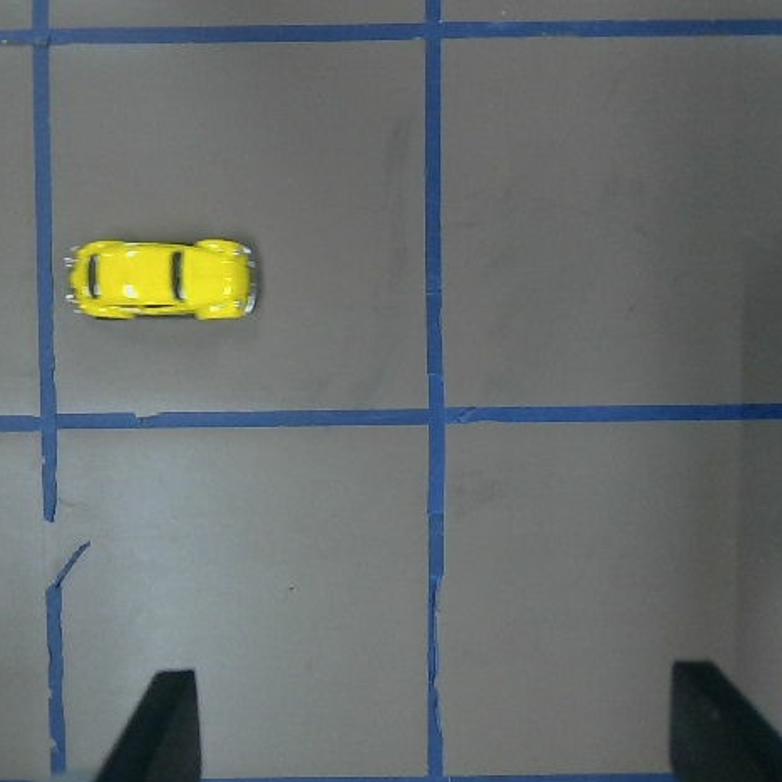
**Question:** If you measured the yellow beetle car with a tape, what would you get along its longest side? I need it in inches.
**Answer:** 4.4 inches

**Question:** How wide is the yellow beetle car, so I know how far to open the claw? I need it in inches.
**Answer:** 1.7 inches

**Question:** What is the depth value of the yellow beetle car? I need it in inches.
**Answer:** 18.4 inches

